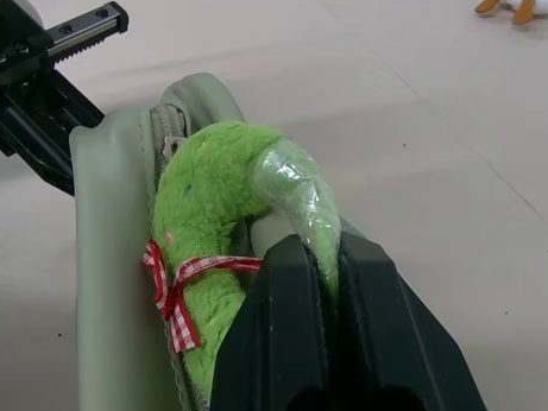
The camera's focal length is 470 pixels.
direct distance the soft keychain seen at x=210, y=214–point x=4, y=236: 28.2 cm
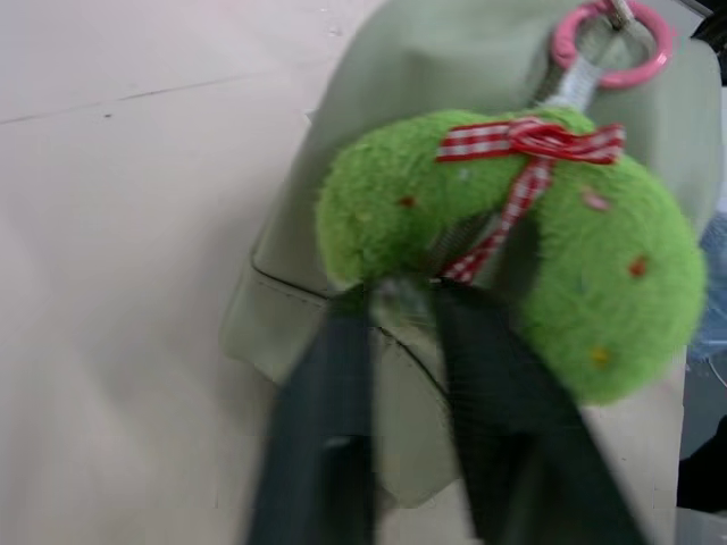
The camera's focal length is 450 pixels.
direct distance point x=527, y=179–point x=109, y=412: 15.5 cm
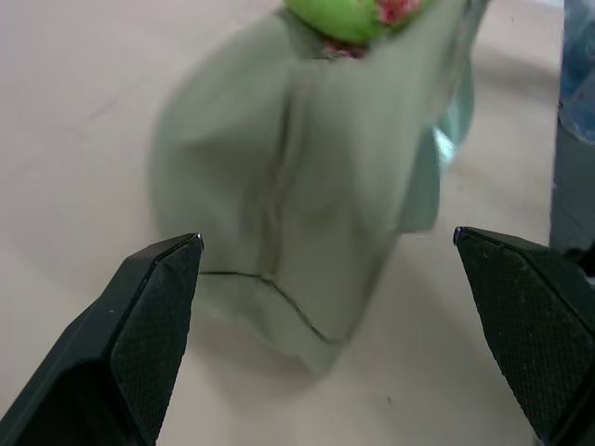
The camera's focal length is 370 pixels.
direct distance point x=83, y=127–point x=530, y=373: 34.9 cm
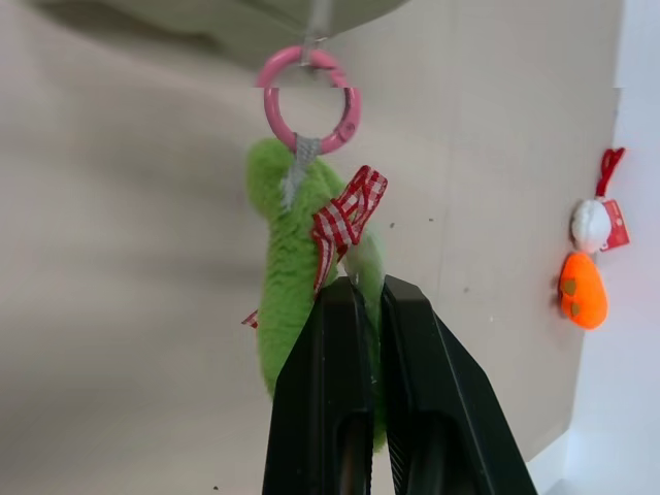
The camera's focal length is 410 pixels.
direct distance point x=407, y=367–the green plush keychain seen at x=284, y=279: 4.0 cm
